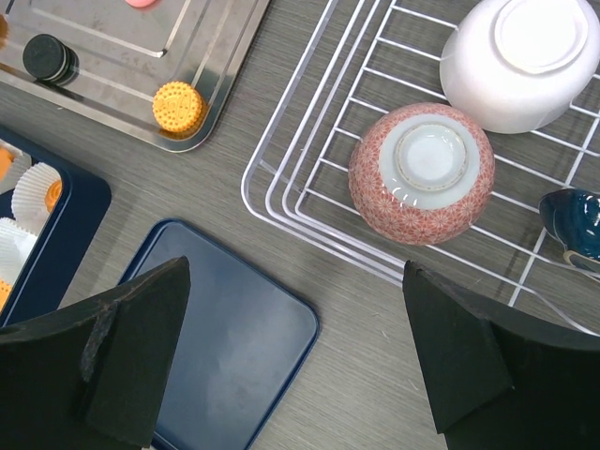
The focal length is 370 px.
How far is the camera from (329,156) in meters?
0.336

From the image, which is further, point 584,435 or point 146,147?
point 146,147

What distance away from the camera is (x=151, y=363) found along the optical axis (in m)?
0.112

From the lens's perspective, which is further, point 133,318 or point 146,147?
point 146,147

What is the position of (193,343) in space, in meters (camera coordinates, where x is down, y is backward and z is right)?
(0.111, -0.342, -0.101)

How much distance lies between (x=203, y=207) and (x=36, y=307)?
181 millimetres

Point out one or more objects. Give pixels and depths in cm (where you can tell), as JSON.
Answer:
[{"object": "dark blue dish", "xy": [574, 220], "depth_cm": 21.3}, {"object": "wire rack", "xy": [309, 187]}, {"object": "white bowl", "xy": [520, 61], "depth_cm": 24.9}, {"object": "blue lid", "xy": [225, 347], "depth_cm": 33.8}, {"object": "upturned red patterned bowl", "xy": [422, 173], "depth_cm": 25.3}]

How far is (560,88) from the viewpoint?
0.255 metres

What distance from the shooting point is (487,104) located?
27.3 centimetres

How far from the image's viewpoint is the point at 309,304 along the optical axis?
33.1 centimetres

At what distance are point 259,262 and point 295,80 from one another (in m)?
0.170

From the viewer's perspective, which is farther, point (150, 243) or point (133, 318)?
point (150, 243)

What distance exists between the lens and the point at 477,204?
0.266m

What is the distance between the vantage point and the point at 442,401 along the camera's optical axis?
0.354 feet

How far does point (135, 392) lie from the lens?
0.101 m

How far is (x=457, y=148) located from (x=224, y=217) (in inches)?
8.25

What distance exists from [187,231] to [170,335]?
0.235 meters

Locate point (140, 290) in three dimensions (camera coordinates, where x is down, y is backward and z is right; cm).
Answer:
(1.9, -10.6, -4.7)
